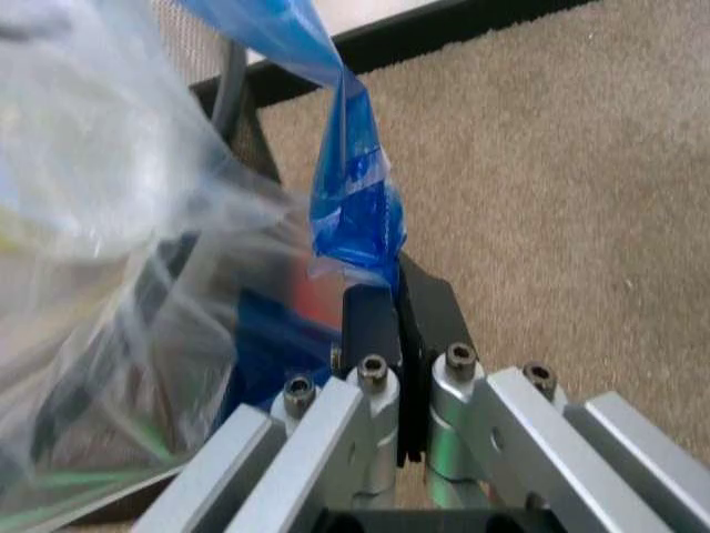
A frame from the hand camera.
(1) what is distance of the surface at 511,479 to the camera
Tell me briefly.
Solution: The surface at 511,479 sits about 0.073 m away.
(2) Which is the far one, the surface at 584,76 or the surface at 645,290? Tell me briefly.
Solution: The surface at 584,76, by depth.
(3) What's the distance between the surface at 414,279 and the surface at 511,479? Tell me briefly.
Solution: Close to 0.055 m.
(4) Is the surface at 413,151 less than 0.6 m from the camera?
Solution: yes
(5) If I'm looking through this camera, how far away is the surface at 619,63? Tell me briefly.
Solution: Roughly 0.409 m.
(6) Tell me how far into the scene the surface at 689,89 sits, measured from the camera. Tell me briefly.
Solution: That's 0.374 m.
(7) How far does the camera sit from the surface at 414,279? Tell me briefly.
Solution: Roughly 0.118 m.
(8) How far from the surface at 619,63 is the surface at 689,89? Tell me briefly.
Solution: About 0.068 m.
